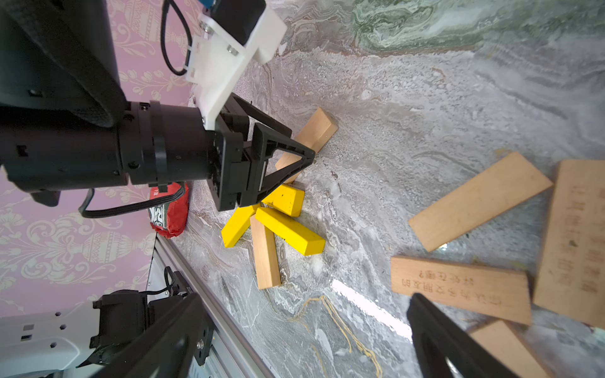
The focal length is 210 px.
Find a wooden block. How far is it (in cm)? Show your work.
Pixel: (458, 287)
Opposite edges: (457, 307), (467, 264)
Apparent size = sqrt((467 - 457)**2 + (307 - 264)**2) = 44 px
True size ~ 2.7 cm
Distance = focal length * true size / apparent size = 210 * 2.7 / 44 = 12.9 cm
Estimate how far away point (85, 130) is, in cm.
12.7
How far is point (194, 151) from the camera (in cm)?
16.0
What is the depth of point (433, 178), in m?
0.166
